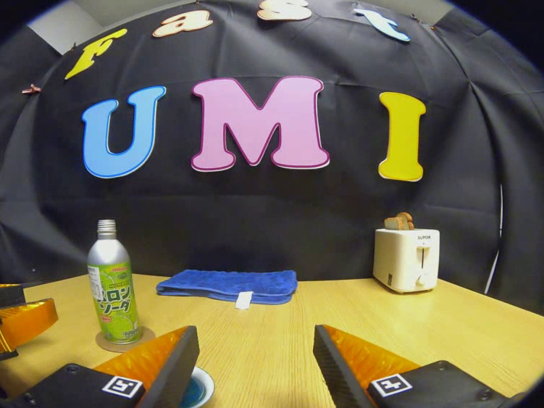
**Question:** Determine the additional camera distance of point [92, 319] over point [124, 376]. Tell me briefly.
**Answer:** That's about 0.228 m.

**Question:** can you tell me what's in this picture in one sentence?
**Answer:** a robot gripper with orange fingers faces a light wooden table with a green-labelled bottle, a folded blue towel and a white toaster, in front of a black backdrop with colourful letters on it.

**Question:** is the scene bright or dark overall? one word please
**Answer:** bright

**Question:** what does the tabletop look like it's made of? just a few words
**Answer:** light-coloured wood

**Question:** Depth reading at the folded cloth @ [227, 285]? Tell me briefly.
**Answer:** Estimated at 0.550 m.

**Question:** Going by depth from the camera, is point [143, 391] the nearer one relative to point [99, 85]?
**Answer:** Yes

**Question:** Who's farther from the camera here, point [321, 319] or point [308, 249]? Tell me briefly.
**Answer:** My answer is point [308, 249].

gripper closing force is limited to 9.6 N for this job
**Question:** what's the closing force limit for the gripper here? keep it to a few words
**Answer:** 9.6 N

